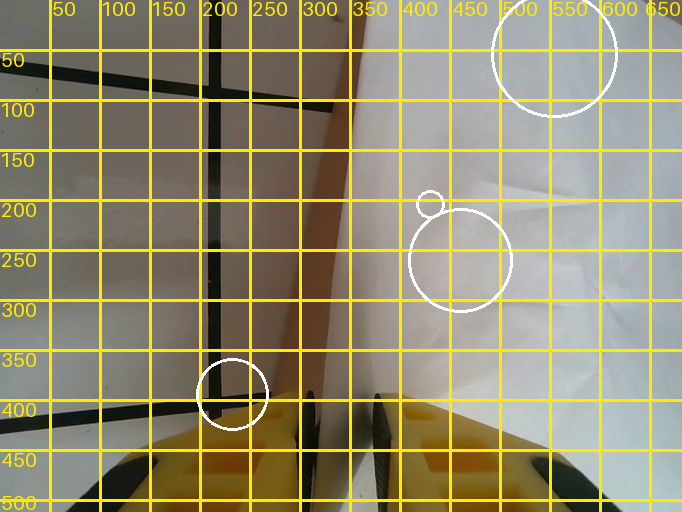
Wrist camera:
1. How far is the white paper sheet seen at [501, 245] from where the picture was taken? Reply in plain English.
About 17.5 cm from the camera.
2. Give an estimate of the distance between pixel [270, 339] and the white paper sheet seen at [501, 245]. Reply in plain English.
About 10.2 cm.
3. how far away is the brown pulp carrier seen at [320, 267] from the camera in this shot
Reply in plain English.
Roughly 14.7 cm.
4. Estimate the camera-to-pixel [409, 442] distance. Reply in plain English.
That's 7.0 cm.
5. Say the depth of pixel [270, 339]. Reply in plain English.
It's 14.0 cm away.
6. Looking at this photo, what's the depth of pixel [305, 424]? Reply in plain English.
Around 7.7 cm.
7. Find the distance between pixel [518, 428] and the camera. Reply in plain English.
Looks like 17.6 cm.
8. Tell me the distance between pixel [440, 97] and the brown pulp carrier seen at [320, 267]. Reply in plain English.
Around 8.4 cm.
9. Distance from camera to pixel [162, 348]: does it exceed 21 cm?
No
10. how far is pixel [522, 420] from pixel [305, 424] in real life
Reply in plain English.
Estimated: 13.6 cm.
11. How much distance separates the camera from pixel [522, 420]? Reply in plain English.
About 17.7 cm from the camera.
